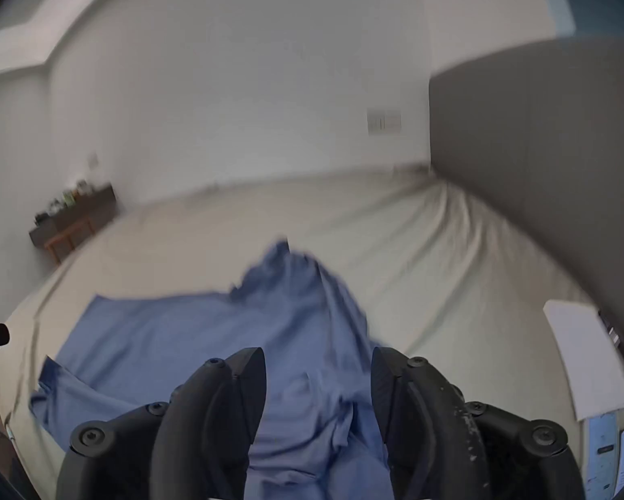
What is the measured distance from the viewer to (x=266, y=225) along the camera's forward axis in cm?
65.3

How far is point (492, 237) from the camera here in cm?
43.1

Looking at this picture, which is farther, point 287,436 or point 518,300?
point 518,300

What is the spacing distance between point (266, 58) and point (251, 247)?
1.046 meters

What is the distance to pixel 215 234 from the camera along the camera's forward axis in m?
0.657

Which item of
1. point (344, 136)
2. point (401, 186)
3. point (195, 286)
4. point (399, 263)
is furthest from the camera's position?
point (344, 136)

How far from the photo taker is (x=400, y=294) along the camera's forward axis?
0.349 m

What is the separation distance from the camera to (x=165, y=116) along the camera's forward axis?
1084mm

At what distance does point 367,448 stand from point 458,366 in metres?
0.146

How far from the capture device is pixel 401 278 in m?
0.379

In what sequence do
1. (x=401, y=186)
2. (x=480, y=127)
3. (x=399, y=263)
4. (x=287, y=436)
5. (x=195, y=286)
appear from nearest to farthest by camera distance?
1. (x=287, y=436)
2. (x=399, y=263)
3. (x=195, y=286)
4. (x=480, y=127)
5. (x=401, y=186)

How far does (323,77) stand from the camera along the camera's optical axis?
37.26 inches

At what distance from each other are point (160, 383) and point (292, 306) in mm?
242

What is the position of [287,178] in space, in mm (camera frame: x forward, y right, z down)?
(1127, -124, -364)

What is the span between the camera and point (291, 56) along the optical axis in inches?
35.27

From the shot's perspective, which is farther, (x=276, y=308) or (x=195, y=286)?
(x=195, y=286)

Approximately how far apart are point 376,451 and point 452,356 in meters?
0.150

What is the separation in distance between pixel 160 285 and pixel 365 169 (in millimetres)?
1005

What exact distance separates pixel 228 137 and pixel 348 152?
2.221 ft

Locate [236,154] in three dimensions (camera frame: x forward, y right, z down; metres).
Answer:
(1.204, -0.439, -0.547)

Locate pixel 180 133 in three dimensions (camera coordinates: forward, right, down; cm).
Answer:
(114.5, -81.4, -71.1)

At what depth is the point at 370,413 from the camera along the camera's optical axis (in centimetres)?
19.7

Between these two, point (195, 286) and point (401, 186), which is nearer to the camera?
point (195, 286)
